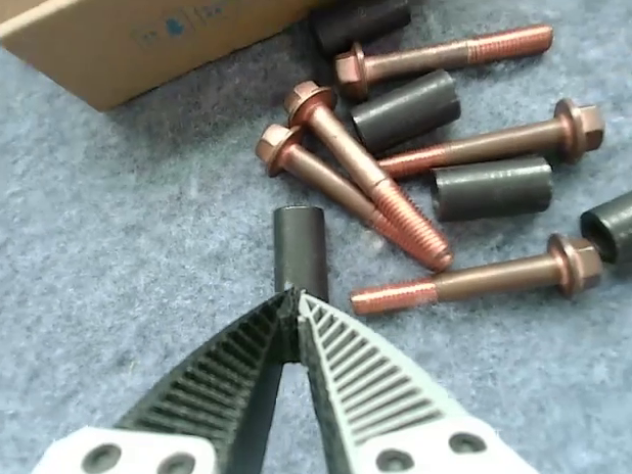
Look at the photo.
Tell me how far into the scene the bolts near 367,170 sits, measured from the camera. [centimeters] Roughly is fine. Somewhere near 15 cm.
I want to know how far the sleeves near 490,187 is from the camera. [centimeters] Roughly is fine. I'd say 14 cm.
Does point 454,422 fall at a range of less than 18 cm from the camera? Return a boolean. True
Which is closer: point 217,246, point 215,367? Point 215,367 sits closer.
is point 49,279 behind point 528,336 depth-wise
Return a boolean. True
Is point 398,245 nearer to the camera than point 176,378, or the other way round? I'd say point 176,378.
